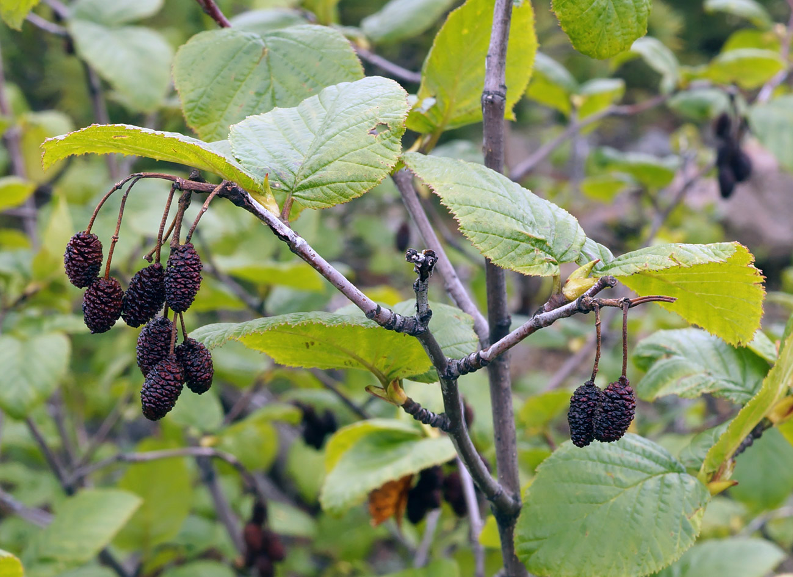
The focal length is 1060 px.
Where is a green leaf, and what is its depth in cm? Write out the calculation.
Location: (326, 343)
Edges: (190, 333), (426, 355)
Size in the image = √((426 - 190)² + (355 - 333)²) = 237 px
Actual size ≈ 5.1 cm
Distance from the camera = focal length × actual size / size in the image = 1060 × 5.1 / 237 = 22.8 cm
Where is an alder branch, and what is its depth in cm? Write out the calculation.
Location: (442, 258)
Edges: (398, 172), (485, 344)
Size in the image = √((485 - 398)² + (344 - 172)²) = 193 px
Actual size ≈ 5.0 cm
Distance from the camera = focal length × actual size / size in the image = 1060 × 5.0 / 193 = 27.5 cm
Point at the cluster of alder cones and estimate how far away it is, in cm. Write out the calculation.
Location: (146, 307)
Edges: (99, 205), (192, 391)
Size in the image = √((192 - 99)² + (391 - 205)²) = 208 px
Actual size ≈ 4.3 cm
Distance from the camera = focal length × actual size / size in the image = 1060 × 4.3 / 208 = 21.9 cm
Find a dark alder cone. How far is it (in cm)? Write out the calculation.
Location: (182, 277)
Edges: (177, 312), (187, 243)
Size in the image = √((187 - 177)² + (312 - 243)²) = 70 px
Actual size ≈ 1.4 cm
Distance from the camera = focal length × actual size / size in the image = 1060 × 1.4 / 70 = 21.2 cm
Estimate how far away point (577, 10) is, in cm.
22.9
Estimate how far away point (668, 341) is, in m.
0.305
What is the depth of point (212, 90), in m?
0.265
